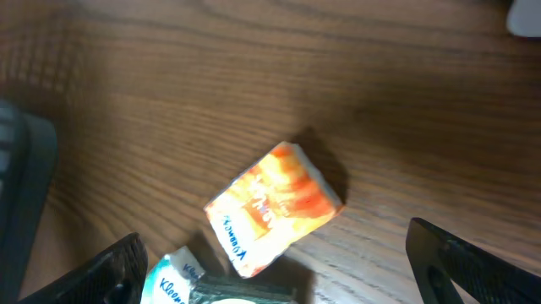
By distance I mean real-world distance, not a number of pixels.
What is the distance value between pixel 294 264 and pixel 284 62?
0.463 ft

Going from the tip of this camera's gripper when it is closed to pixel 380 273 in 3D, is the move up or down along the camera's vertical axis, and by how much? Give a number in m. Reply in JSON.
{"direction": "down", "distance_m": 0.035}

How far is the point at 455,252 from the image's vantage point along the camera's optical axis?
0.069 meters

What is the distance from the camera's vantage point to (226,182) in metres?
0.210

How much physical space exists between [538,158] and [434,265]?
10.6cm

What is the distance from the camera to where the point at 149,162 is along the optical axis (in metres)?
0.252

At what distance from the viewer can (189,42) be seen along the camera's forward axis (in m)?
0.247

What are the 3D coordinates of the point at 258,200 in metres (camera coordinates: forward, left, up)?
(0.163, 0.006, -0.030)

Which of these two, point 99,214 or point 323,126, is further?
point 99,214

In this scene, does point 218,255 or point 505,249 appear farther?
point 218,255

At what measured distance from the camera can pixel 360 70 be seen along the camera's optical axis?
0.175 m

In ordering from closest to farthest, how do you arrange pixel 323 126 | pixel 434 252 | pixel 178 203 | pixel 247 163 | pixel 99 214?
pixel 434 252 → pixel 323 126 → pixel 247 163 → pixel 178 203 → pixel 99 214

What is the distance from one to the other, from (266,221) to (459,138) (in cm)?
11.5

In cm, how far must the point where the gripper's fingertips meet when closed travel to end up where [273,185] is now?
6.6

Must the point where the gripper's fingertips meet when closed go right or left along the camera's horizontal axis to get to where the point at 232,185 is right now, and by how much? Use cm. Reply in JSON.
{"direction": "left", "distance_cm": 2.3}

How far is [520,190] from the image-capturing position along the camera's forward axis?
133 millimetres

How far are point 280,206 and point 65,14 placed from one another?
403 millimetres

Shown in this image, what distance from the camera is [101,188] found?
0.279 metres

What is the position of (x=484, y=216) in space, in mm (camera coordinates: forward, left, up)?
(138, -110, -33)

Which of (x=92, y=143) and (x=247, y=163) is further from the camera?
(x=92, y=143)

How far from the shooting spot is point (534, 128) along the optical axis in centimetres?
13.3

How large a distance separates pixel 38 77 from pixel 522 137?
0.509 metres

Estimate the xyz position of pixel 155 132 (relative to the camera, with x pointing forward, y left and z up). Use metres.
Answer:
(0.253, 0.105, 0.017)

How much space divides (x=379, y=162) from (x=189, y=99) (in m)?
0.162

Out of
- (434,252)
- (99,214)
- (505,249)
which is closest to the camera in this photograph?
(434,252)

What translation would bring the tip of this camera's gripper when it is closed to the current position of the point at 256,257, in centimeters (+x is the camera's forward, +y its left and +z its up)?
(6.6, 0.7, -2.8)

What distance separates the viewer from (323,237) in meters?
0.173
